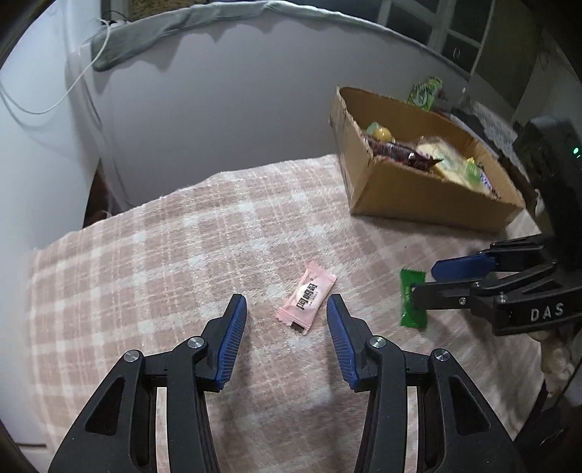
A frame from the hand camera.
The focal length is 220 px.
How far is the green packet at (413, 318) from me, looking through this camera?
14.4 cm
Is the point at (393, 125) nearer to the camera than the pink candy wrapper at (306, 298), or the other way round?
The pink candy wrapper at (306, 298)
Checking: how far is the green pack at (424, 93) from my camera right now?
61.5 cm
Between the point at (417, 234) and the plaid-covered table at (146, 277), which is at greater depth?
The point at (417, 234)
distance from camera to the point at (116, 229)?
15.8 cm
Say the depth of the point at (283, 266).
16.0 cm
Is the separation between the point at (444, 307) and the camera under 6.6 cm? Return a boolean.
False
From this vantage point, how far off is the point at (314, 266)?
16.0 cm
